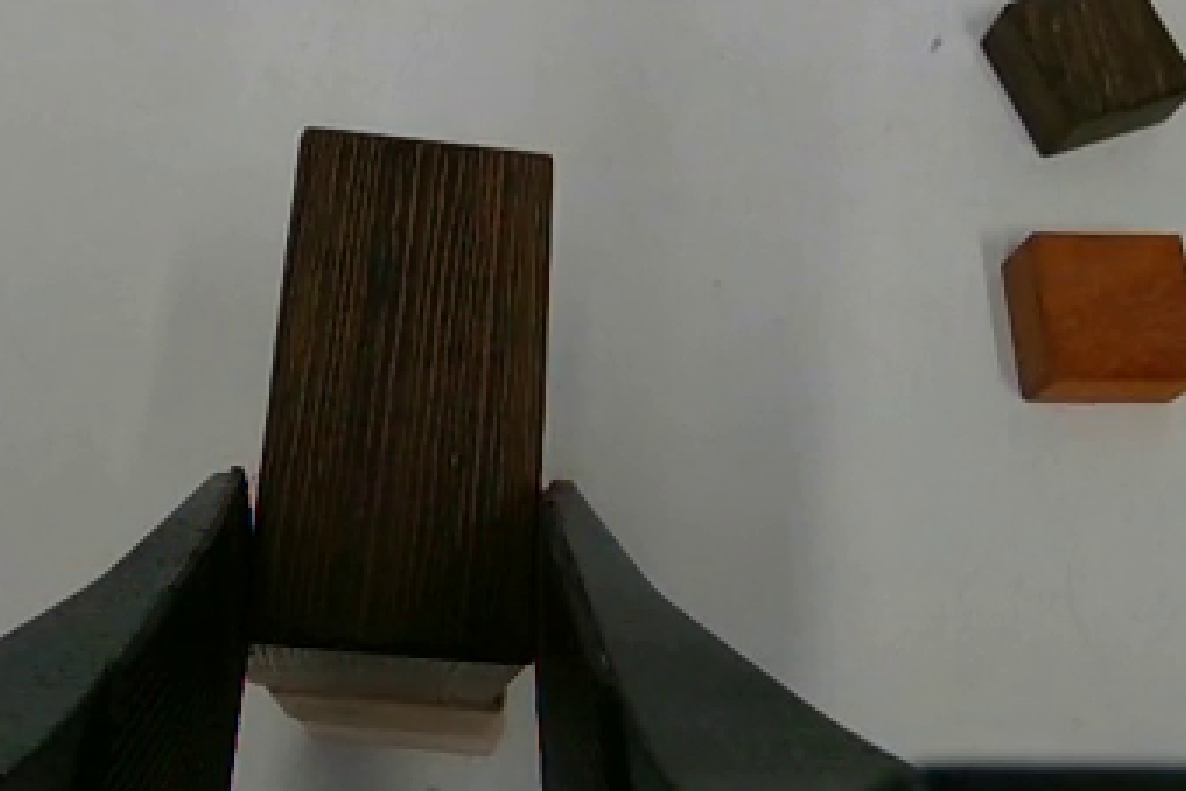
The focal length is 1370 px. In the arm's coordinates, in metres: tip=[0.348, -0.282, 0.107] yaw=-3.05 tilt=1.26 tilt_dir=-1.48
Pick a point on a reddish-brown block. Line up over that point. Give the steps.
Reddish-brown block: pixel (1100, 306)
Going straight down, the gripper lands at: (392, 510)
Offset right in the image ≈ 0.125 m
Offset up in the image ≈ 0.064 m
Image right, in the arm's axes = (cos(yaw), sin(yaw)) = (cos(-3.05), sin(-3.05)) = (-0.996, -0.091)
Image up, in the arm's axes = (-sin(yaw), cos(yaw)) = (0.091, -0.996)
Move = offset right * image right + offset up * image up = 0.125 * (-0.996, -0.091) + 0.064 * (0.091, -0.996) = (-0.119, -0.075) m
New position = tip + move = (0.348, -0.282) + (-0.119, -0.075) = (0.229, -0.357) m
Distance to move = sqrt((-0.119)^2 + (-0.075)^2) = 0.141 m
Lined up already (within 0.02 m)? 0.141 >= 0.02, so no
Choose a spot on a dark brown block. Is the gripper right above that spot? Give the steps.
Dark brown block: pixel (1086, 57)
Going straight down, the gripper lands at: (392, 510)
Offset right in the image ≈ 0.131 m
Offset up in the image ≈ 0.118 m
Image right, in the arm's axes = (cos(yaw), sin(yaw)) = (cos(-3.05), sin(-3.05)) = (-0.996, -0.091)
Image up, in the arm's axes = (-sin(yaw), cos(yaw)) = (0.091, -0.996)
Move = offset right * image right + offset up * image up = 0.131 * (-0.996, -0.091) + 0.118 * (0.091, -0.996) = (-0.120, -0.129) m
New position = tip + move = (0.348, -0.282) + (-0.120, -0.129) = (0.228, -0.411) m
Distance to move = sqrt((-0.120)^2 + (-0.129)^2) = 0.176 m
Lined up (within 0.02 m)? 0.176 >= 0.02, so no
